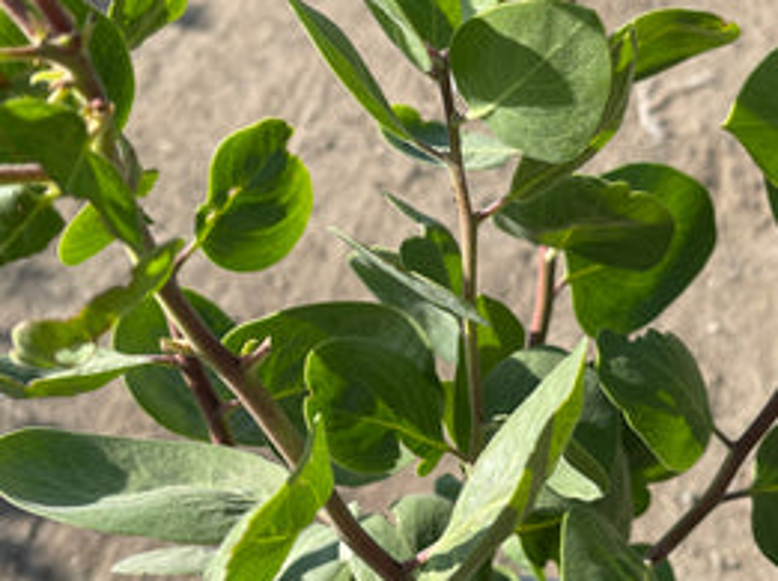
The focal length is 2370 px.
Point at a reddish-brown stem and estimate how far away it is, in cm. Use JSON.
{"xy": [466, 257], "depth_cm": 64.2}
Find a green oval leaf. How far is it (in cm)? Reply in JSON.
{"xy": [502, 484], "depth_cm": 54.2}
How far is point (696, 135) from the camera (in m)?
1.804
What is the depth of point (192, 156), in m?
1.791
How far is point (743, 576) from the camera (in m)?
1.395
